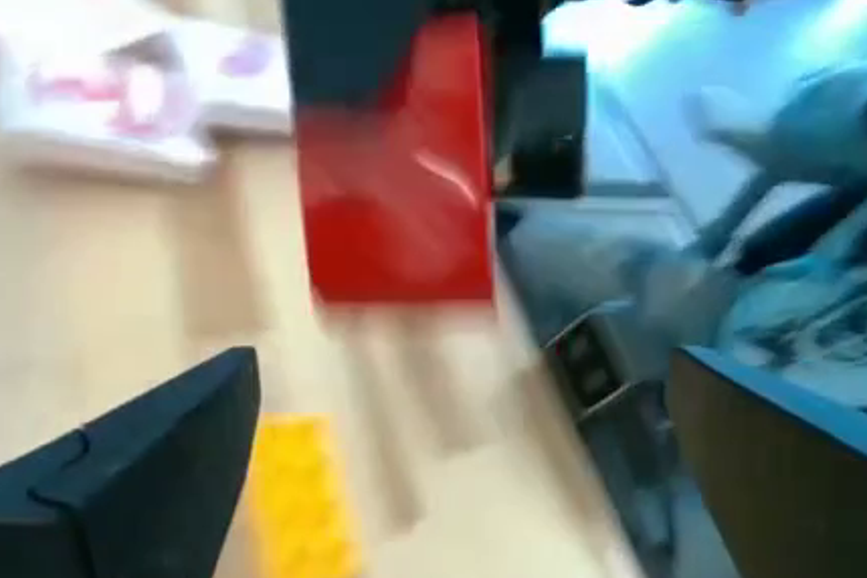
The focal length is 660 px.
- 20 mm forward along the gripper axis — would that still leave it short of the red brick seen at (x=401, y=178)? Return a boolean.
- false
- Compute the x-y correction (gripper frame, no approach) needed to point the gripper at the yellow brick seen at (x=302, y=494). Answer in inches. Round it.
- 2 in left, then 4 in down
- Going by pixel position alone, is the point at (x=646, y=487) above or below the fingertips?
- below
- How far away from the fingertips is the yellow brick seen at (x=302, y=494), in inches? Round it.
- around 6 in
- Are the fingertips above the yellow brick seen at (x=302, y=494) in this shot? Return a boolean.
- true
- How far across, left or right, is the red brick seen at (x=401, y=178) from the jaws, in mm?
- 12 mm left
